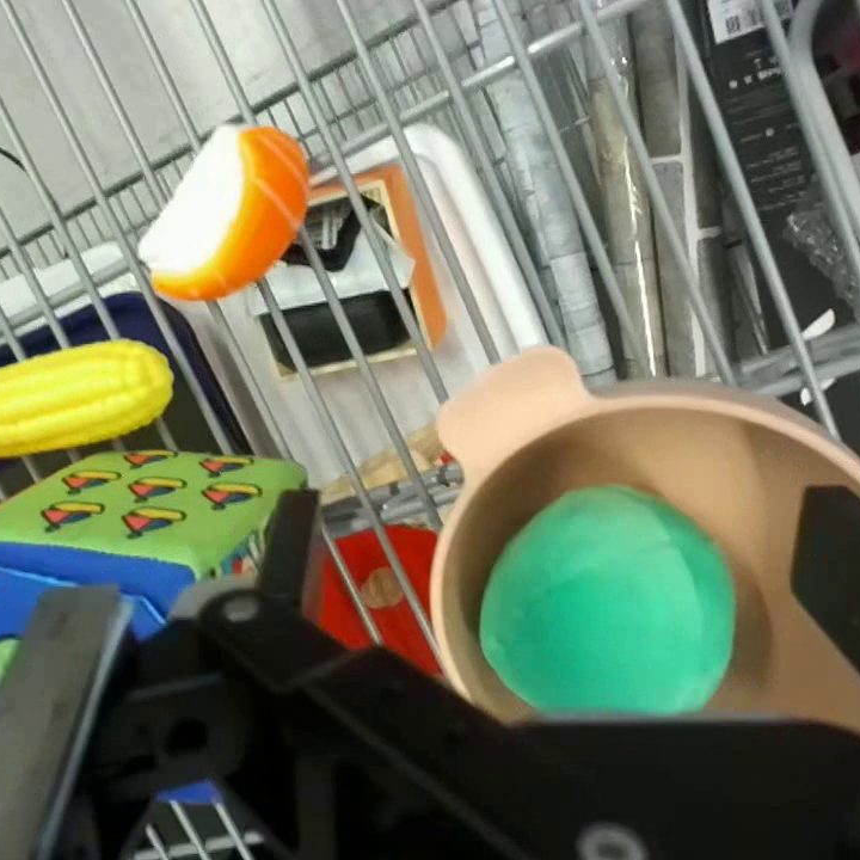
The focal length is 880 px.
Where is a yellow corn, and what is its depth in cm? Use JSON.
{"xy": [69, 398], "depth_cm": 27.4}
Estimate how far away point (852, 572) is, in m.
0.142
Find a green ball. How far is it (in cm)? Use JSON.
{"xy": [606, 601], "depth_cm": 20.9}
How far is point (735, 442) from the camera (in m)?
0.209
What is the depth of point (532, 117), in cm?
74.0
